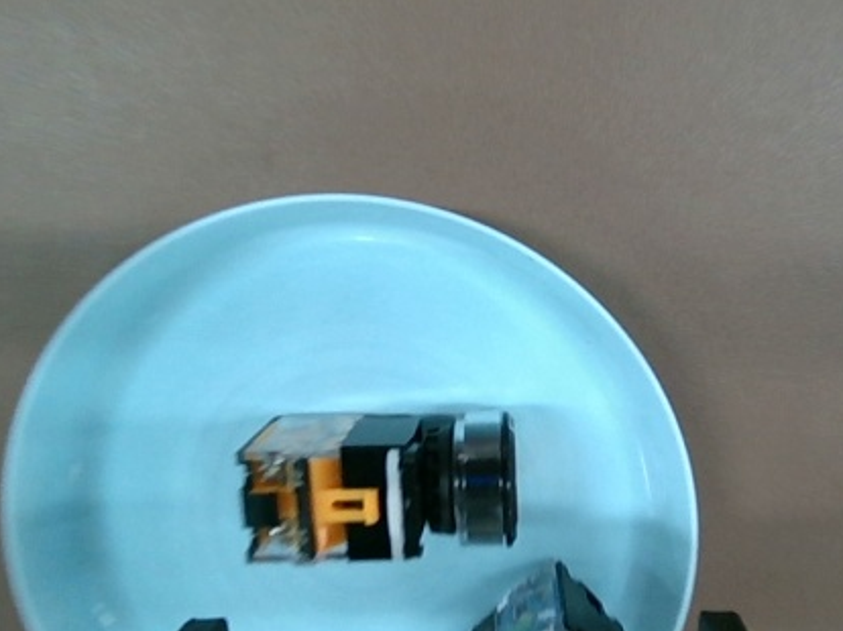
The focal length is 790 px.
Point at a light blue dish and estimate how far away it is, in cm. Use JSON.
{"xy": [320, 302], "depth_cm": 21.3}
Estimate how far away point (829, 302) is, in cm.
21.6
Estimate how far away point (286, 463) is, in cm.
18.8
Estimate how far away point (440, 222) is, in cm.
19.6
